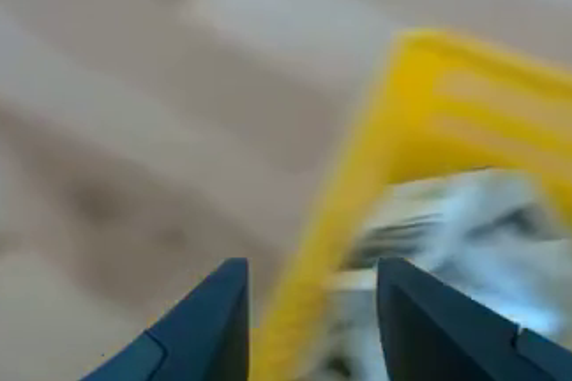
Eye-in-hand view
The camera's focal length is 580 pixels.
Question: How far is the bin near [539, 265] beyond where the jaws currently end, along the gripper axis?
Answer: Approx. 0.084 m

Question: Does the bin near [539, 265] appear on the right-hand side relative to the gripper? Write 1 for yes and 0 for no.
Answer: 1

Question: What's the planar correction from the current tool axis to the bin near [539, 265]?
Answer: 0.083 m to the right; 0.040 m down

